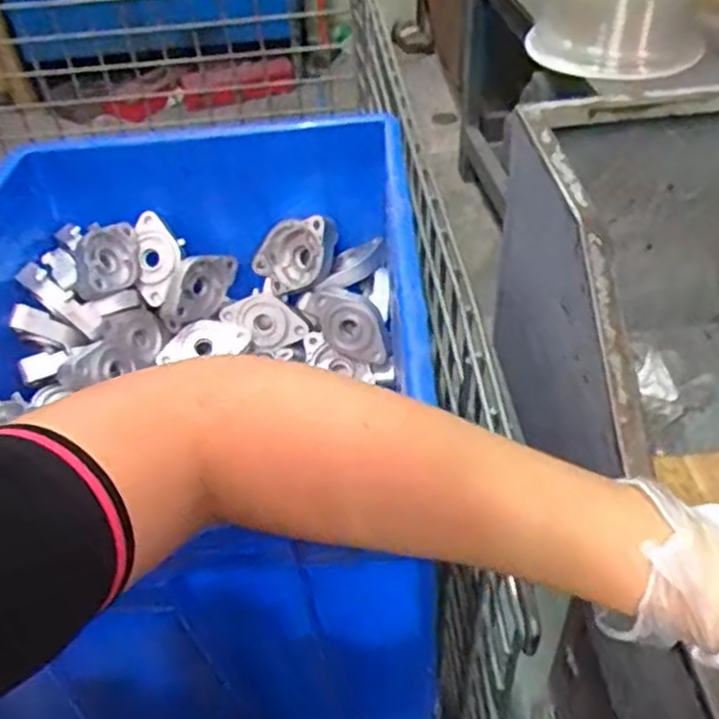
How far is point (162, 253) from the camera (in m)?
0.804
